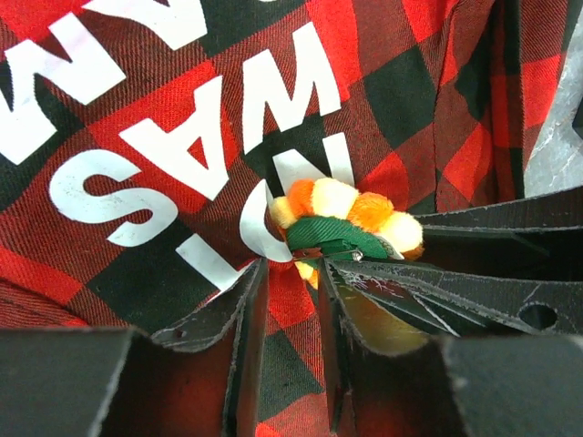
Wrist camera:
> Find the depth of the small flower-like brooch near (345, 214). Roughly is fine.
13 cm
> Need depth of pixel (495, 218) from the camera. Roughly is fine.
13 cm
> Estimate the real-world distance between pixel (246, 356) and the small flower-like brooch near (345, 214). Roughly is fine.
6 cm
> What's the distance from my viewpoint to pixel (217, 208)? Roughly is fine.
13 cm
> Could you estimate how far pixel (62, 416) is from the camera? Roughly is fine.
3 cm
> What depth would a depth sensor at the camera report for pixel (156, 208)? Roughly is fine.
12 cm
